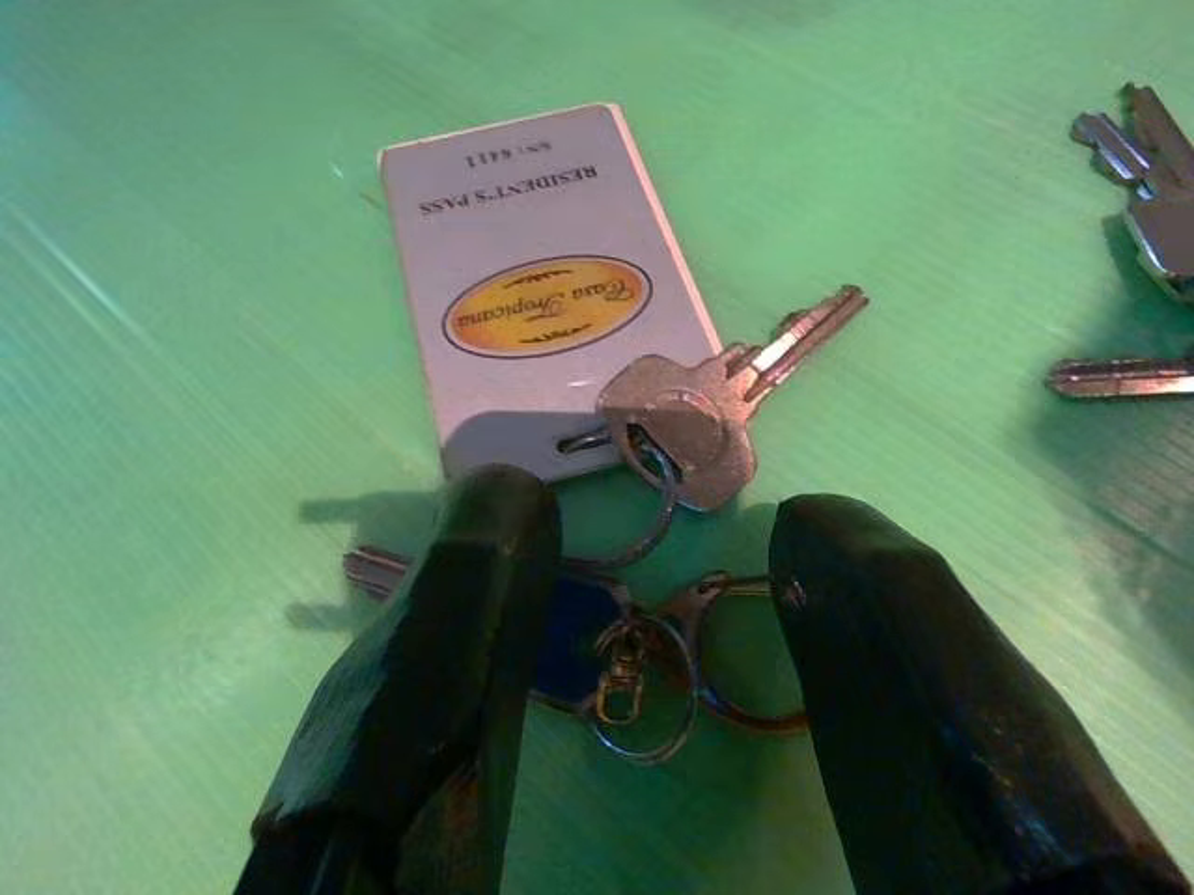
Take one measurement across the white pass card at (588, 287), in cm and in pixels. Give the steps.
True size ≈ 4.9 cm
Edges: (414, 326), (684, 266)
Apparent size = sqrt((684 - 414)^2 + (326 - 266)^2) = 277 px
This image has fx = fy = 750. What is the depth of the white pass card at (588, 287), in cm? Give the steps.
Distance from the camera = focal length * true size / apparent size = 750 * 4.9 / 277 = 13.3 cm
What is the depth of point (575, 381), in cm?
12.5
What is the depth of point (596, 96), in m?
0.158
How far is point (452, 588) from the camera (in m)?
0.073
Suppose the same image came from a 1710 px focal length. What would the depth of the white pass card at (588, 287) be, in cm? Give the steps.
Distance from the camera = focal length * true size / apparent size = 1710 * 4.9 / 277 = 30.2 cm
